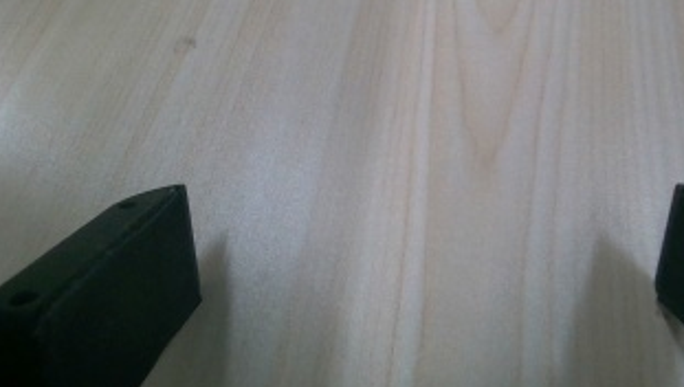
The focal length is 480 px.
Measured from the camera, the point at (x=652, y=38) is 0.119 metres away.
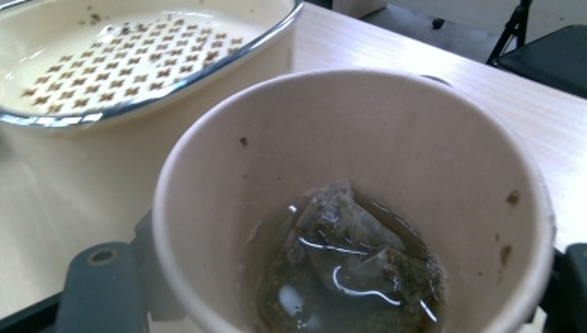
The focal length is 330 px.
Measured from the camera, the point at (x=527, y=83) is 0.327 metres away.
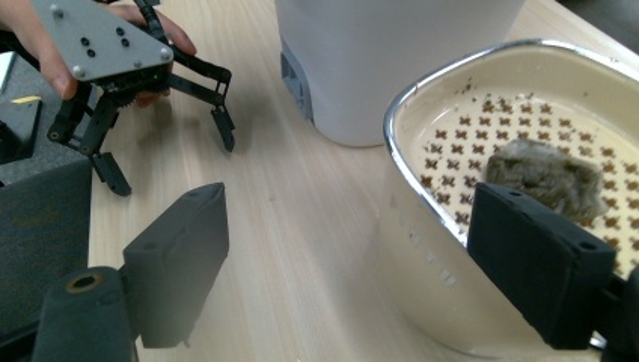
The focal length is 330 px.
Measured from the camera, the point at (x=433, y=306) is 0.177 metres away.
